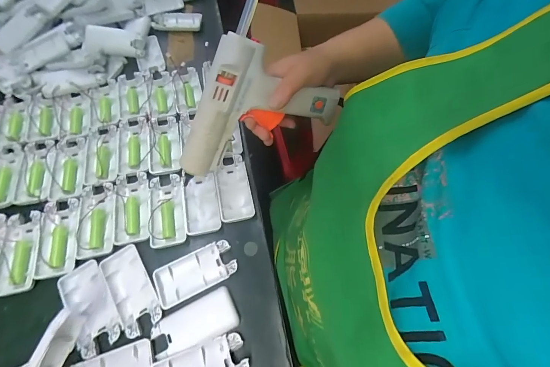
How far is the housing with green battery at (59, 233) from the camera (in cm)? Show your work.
Endpoints: (69, 199), (59, 276)
Physical span ≈ 10.0 cm
Span in pixels = sqrt((69 - 59)^2 + (276 - 199)^2) = 78 px
Focal length ≈ 300 px
Distance from the camera = focal length * physical span / span in pixels = 300 * 10.0 / 78 = 38.5 cm
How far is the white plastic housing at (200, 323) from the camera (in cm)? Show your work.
Endpoints: (151, 339), (233, 304)
Physical span ≈ 10.0 cm
Span in pixels = sqrt((233 - 151)^2 + (339 - 304)^2) = 89 px
Distance from the camera = focal length * physical span / span in pixels = 300 * 10.0 / 89 = 33.7 cm
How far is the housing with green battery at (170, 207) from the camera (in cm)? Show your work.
Endpoints: (171, 174), (174, 245)
Physical span ≈ 9.5 cm
Span in pixels = sqrt((174 - 171)^2 + (245 - 174)^2) = 71 px
Distance from the camera = focal length * physical span / span in pixels = 300 * 9.5 / 71 = 40.1 cm
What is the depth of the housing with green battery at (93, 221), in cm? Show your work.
Endpoints: (98, 186), (96, 257)
Physical span ≈ 9.3 cm
Span in pixels = sqrt((98 - 96)^2 + (257 - 186)^2) = 71 px
Distance from the camera = focal length * physical span / span in pixels = 300 * 9.3 / 71 = 39.3 cm
